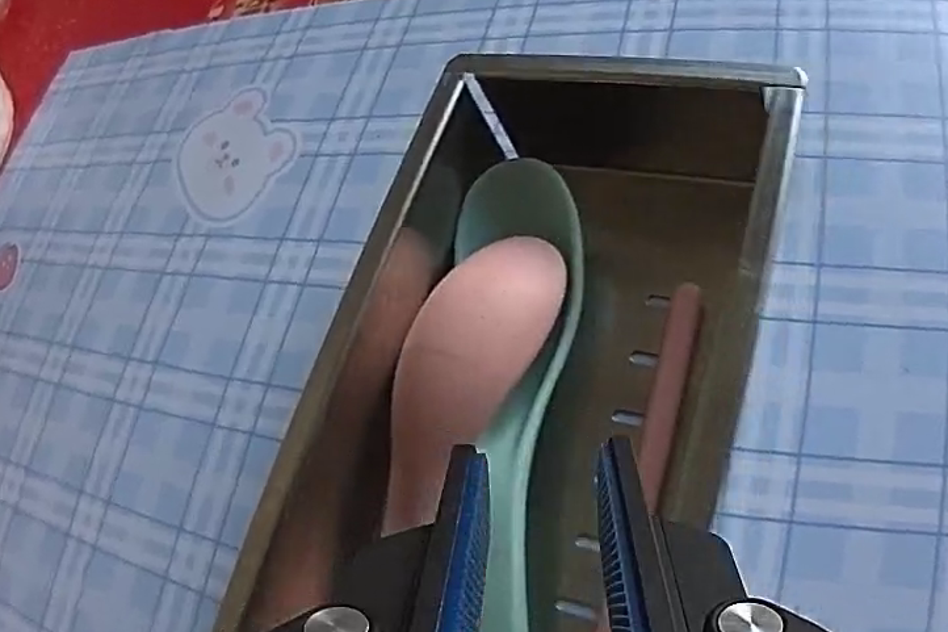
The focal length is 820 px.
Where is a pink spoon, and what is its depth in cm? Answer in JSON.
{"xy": [486, 317], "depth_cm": 19.0}
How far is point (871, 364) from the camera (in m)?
0.183
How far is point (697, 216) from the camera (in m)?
0.217
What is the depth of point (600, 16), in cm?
26.7
